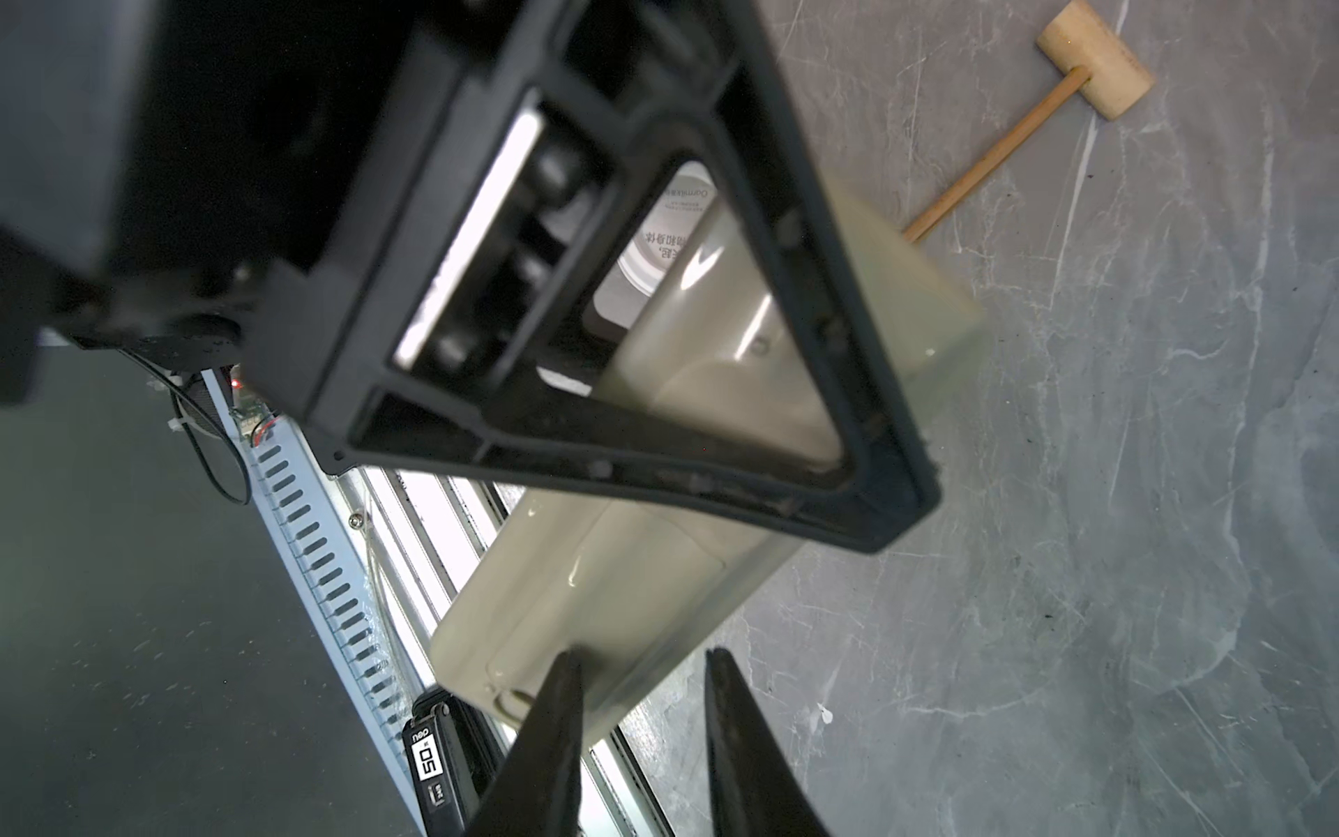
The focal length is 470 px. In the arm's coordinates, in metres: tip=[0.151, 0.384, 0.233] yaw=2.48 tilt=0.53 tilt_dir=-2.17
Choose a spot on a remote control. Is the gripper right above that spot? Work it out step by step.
Remote control: at (602, 602)
Spot straight below the gripper: (648, 673)
Gap right in the picture ≈ -0.009 m
Gap up in the picture ≈ 0.015 m
Picture right, in the arm's axes = (cos(yaw), sin(yaw)) = (cos(2.48), sin(2.48)) = (-0.789, 0.614)
Picture up, in the arm's axes = (-sin(yaw), cos(yaw)) = (-0.614, -0.789)
Move = gap right · picture right + gap up · picture up = -0.009 · (-0.789, 0.614) + 0.015 · (-0.614, -0.789) = (-0.002, -0.017) m
Goal = tip + move = (0.151, 0.384) + (-0.002, -0.017) = (0.149, 0.367) m
Distance to move = √((-0.002)² + (-0.017)²) = 0.017 m
Lined up (within 0.02 m)? 0.017 < 0.02, so yes
